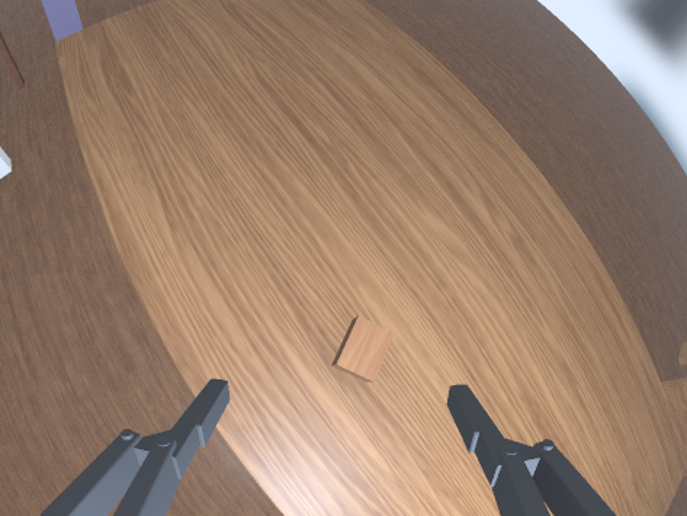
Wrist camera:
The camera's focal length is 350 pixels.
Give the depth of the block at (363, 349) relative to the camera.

Approx. 36.8 centimetres.

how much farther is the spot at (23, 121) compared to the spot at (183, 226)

Approx. 65.9 centimetres.

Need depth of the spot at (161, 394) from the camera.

Approx. 89.5 centimetres.

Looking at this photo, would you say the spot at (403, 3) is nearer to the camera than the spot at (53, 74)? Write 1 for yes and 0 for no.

0

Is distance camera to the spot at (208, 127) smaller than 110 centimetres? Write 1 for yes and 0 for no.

1

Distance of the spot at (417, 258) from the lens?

Approx. 45.5 centimetres.

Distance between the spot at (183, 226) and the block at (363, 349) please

Approx. 25.6 centimetres.

